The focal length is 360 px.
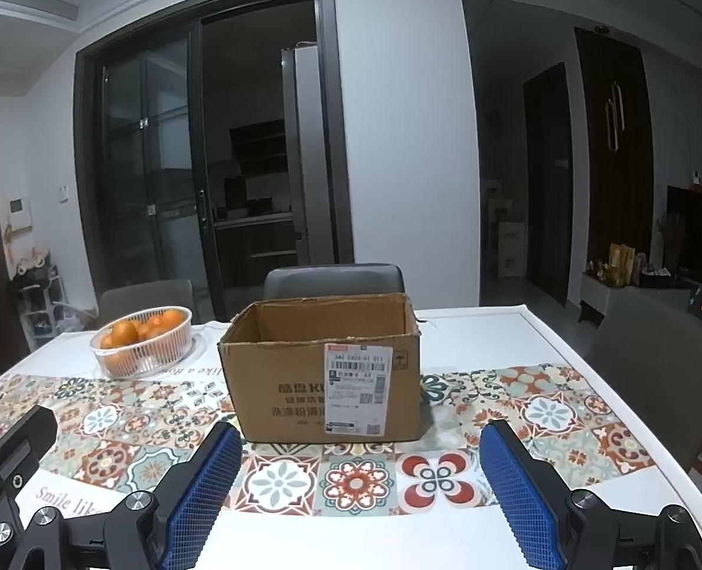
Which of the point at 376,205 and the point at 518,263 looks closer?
the point at 376,205

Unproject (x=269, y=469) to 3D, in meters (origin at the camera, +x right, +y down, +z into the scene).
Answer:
(-0.102, 0.222, 0.395)

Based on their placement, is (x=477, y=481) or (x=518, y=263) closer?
(x=477, y=481)

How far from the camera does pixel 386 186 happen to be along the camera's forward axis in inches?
62.29

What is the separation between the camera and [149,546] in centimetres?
5.6

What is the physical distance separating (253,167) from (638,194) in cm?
366.7

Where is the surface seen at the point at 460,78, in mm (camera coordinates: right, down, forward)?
(481, -951, 1416)

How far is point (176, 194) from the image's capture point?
1764 mm

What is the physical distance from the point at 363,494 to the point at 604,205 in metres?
2.74

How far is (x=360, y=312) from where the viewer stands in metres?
0.53

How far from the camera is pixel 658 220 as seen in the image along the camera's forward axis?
2.11 metres

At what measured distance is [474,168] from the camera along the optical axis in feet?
5.02

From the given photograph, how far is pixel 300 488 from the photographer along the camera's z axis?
0.36 meters

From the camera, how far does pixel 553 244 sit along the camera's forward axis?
9.626 feet

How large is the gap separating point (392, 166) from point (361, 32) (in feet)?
2.22

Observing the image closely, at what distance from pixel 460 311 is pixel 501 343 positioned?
7.57 inches

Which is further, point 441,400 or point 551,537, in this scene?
point 441,400

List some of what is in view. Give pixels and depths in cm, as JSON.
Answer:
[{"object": "table", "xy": [354, 569], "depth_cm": 25.6}]
